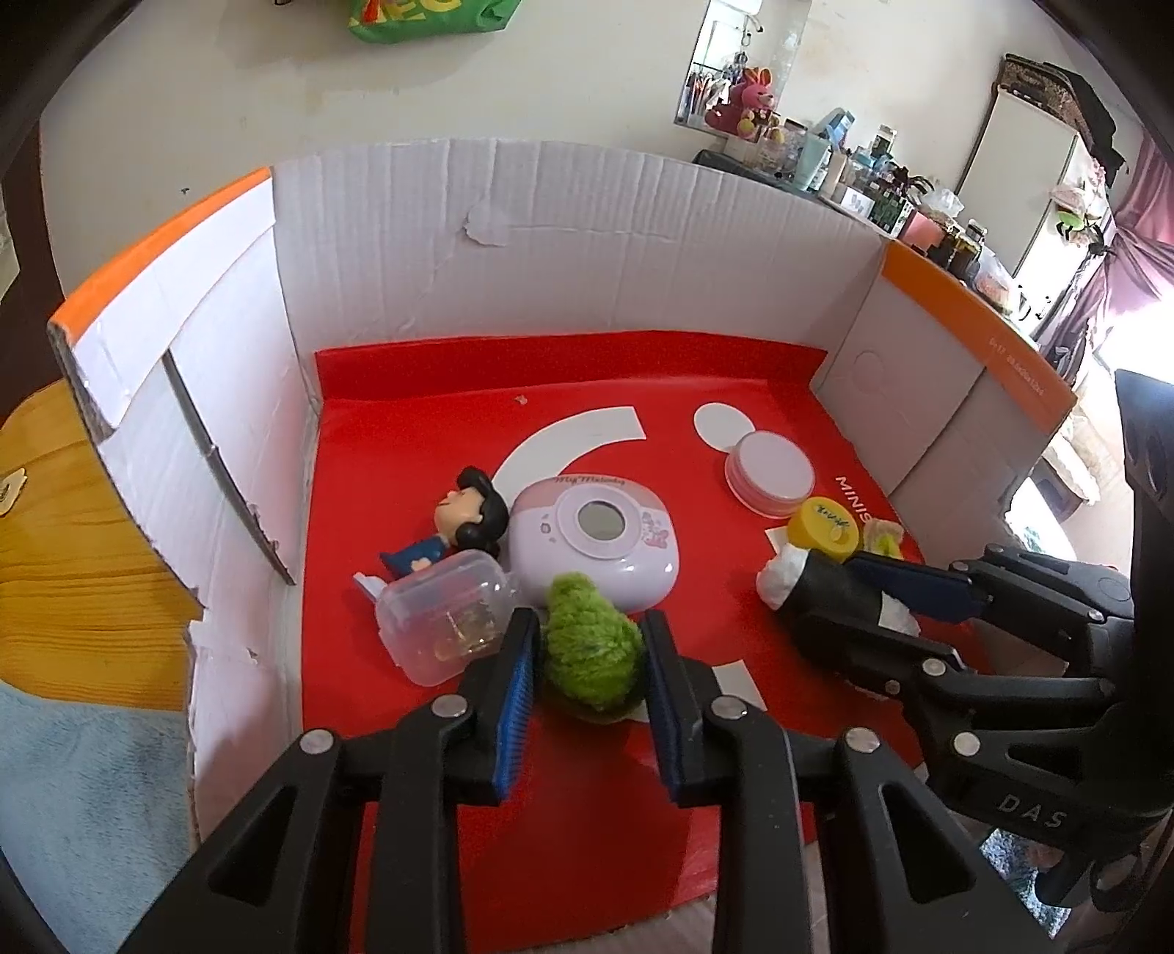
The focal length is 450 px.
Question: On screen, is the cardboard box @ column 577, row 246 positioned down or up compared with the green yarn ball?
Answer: up

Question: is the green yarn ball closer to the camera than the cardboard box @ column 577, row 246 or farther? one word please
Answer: closer

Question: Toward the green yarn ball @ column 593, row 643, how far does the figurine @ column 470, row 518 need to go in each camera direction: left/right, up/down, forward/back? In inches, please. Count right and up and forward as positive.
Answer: (1.4, -1.1, -1.1)

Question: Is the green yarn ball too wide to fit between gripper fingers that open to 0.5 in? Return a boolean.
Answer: true

